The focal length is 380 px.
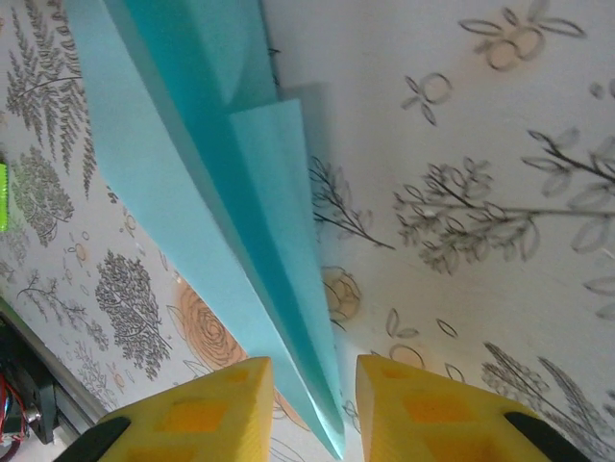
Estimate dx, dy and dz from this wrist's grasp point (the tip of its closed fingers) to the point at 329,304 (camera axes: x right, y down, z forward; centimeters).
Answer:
(0.4, -1.5, 1.2)

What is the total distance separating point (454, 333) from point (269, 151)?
0.063 m

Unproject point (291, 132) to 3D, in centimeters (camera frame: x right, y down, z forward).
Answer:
(-0.5, -2.5, 9.4)

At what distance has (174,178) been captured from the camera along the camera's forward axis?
0.117 metres

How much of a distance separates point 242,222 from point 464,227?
59mm

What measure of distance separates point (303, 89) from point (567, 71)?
0.181ft

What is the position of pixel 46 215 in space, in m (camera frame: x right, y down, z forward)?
(-0.144, -0.009, 0.203)

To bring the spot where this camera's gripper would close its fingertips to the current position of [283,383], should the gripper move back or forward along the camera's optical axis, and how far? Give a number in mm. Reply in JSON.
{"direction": "forward", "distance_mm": 19}

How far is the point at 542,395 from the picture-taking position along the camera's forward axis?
7.8 centimetres

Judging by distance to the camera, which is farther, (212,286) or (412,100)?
(212,286)

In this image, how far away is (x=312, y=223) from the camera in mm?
98

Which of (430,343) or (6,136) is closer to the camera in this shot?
(430,343)

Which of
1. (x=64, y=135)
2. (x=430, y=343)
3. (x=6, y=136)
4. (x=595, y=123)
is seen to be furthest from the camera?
(x=6, y=136)

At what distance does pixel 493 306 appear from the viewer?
79mm

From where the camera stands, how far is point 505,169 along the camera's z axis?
7.2cm

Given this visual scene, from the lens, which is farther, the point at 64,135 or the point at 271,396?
the point at 64,135

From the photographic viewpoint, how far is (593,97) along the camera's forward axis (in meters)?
0.062

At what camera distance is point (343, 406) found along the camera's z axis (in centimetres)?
11.2

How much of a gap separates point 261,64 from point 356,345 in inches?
3.06

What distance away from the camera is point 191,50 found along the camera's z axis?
101 mm

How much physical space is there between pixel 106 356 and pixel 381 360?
0.179m

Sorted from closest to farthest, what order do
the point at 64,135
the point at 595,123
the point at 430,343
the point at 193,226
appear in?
the point at 595,123, the point at 430,343, the point at 193,226, the point at 64,135

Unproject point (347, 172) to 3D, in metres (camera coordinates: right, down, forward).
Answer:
(0.009, -0.014, 0.092)

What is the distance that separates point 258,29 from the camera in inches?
3.66

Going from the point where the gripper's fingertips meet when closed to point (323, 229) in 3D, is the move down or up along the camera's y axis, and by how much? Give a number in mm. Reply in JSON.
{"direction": "up", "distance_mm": 36}

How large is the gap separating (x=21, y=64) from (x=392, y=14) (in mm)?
188

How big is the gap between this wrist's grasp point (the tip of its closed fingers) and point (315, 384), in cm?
1.5
